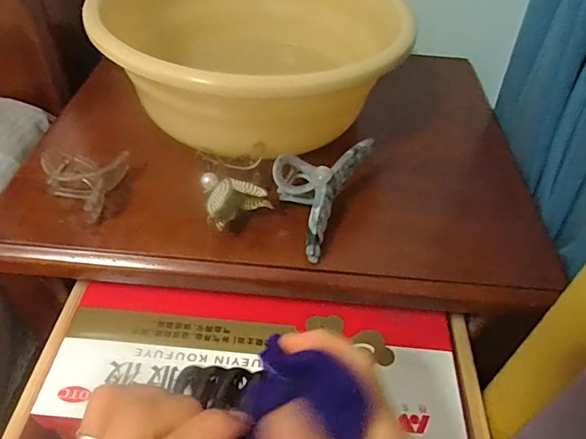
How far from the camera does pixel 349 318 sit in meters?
0.42

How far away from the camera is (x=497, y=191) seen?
0.45 m

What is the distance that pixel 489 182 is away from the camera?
0.46m

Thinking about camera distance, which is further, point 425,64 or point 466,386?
point 425,64

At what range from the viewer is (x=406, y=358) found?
0.40 metres

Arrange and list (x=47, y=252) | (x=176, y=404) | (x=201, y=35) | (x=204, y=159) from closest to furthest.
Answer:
(x=176, y=404) → (x=47, y=252) → (x=204, y=159) → (x=201, y=35)

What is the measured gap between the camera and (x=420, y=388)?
0.38 meters

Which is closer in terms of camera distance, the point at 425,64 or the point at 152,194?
the point at 152,194

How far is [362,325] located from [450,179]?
16.7cm

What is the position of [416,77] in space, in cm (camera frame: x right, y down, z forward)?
(15.6, -18.0, 58.5)

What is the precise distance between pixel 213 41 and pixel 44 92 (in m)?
0.24

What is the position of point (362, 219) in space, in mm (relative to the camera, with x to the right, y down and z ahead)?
(62, 0, 411)

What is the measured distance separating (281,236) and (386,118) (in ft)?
0.67

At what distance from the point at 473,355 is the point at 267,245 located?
22.2 centimetres

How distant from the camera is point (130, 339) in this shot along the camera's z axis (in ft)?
1.29

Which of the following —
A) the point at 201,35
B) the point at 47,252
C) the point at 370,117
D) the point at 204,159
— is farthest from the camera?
the point at 201,35

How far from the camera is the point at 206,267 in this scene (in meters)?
0.37

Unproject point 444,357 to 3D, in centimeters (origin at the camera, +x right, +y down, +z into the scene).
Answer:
(13.0, 11.9, 39.7)

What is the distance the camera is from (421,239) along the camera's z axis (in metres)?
0.40

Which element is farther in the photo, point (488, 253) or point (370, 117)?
point (370, 117)

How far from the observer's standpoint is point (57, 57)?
1.869 ft

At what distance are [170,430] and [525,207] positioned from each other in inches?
14.95

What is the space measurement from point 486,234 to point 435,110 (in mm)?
193
